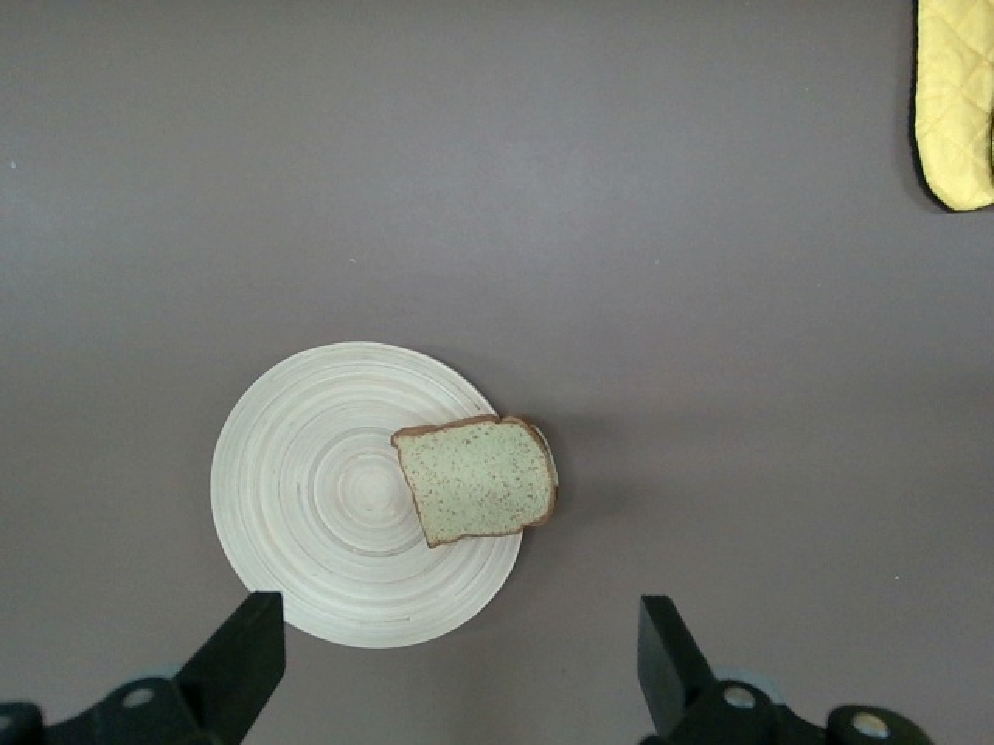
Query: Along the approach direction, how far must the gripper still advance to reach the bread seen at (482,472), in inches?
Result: 14.5
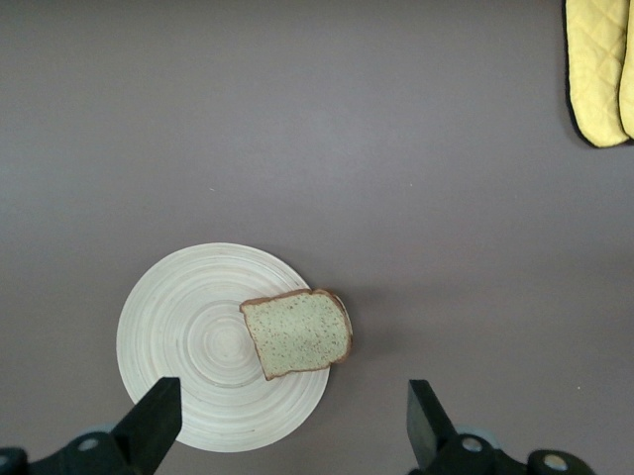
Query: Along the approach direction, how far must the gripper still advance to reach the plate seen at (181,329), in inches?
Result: 15.2
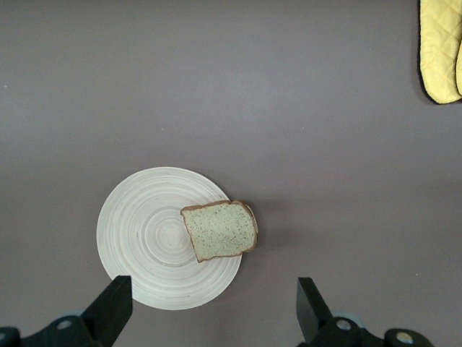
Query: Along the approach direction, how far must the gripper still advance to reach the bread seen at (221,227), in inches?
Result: 14.5
